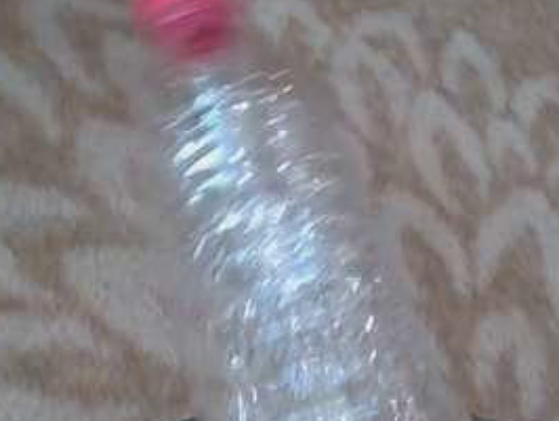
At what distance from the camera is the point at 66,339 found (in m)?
0.229

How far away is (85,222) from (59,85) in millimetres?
58

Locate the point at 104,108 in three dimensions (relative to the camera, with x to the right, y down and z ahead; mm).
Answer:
(-60, -35, 287)

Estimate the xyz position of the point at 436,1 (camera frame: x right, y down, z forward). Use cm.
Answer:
(7.7, -10.3, 40.8)

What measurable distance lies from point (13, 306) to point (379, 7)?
9.16 inches

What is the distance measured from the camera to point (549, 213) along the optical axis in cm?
34.1

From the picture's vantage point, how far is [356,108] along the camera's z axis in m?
0.336

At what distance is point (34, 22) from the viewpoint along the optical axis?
0.300 meters

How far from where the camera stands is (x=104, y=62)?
30.0 cm

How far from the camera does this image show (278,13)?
1.166ft

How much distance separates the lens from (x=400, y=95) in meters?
0.352

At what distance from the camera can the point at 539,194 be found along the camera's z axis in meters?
0.346

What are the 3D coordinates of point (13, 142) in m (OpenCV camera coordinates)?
(-0.084, -0.021, 0.264)

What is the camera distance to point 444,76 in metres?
0.371

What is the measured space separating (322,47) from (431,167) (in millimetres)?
70
